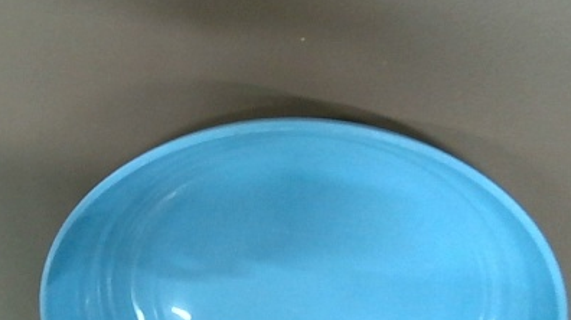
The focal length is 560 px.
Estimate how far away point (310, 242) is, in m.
0.216
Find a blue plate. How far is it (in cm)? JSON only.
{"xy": [342, 240], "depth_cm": 21.4}
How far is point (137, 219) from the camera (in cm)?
21.1
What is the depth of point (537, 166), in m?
0.198
